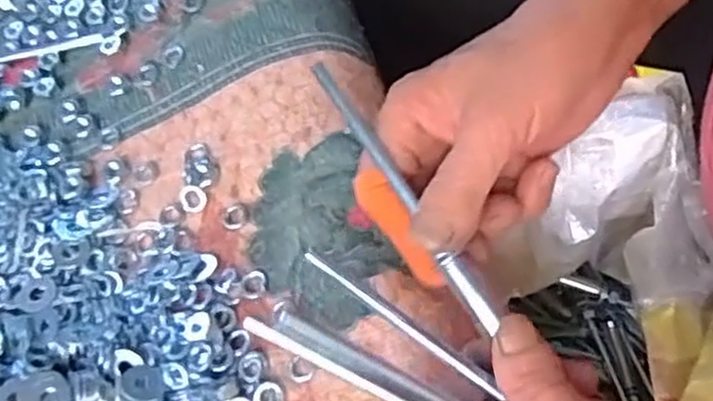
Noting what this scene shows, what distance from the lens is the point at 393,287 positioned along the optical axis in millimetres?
327

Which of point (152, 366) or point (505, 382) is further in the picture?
point (152, 366)

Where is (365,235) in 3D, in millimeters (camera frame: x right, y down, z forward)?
(5, 16, 340)

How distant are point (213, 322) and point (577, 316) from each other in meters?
0.30

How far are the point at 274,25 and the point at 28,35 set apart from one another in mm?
161

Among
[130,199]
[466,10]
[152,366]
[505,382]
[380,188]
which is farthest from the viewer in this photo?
[466,10]

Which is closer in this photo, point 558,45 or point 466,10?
point 558,45

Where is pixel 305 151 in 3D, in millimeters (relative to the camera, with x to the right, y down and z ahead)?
(-25, -25, 368)

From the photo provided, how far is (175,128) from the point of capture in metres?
0.40

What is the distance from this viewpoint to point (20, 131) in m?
0.43

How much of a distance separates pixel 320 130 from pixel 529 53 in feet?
0.44

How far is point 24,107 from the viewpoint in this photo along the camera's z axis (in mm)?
436

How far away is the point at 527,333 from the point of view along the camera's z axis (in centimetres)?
25.9

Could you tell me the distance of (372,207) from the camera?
304 mm

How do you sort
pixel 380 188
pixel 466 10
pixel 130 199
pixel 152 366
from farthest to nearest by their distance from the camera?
pixel 466 10 > pixel 130 199 > pixel 152 366 > pixel 380 188

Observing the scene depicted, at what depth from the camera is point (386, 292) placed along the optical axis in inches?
12.81

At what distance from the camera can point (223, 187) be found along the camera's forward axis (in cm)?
37.9

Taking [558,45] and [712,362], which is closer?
[558,45]

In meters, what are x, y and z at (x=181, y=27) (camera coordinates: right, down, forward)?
(-0.100, -0.099, 0.426)

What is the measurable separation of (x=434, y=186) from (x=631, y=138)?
18.1cm

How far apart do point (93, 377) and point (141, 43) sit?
0.20m

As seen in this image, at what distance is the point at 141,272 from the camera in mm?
370

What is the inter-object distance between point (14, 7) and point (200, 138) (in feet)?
0.56
